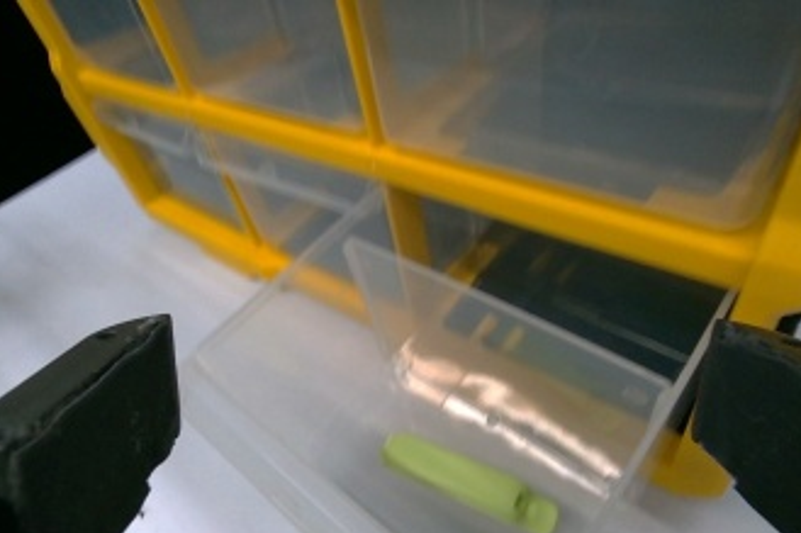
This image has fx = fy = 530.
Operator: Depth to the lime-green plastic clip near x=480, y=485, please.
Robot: About 18.5 centimetres from the camera.
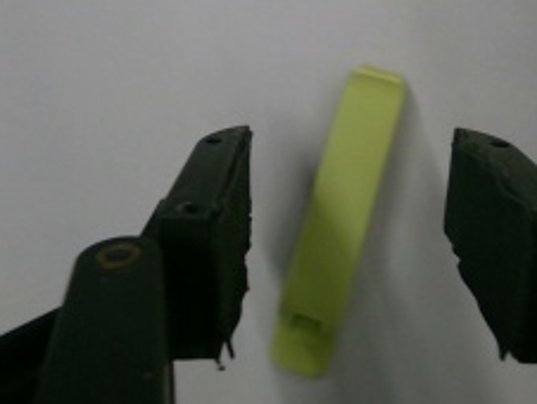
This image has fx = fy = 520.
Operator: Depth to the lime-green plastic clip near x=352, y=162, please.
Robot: About 11.2 centimetres from the camera.
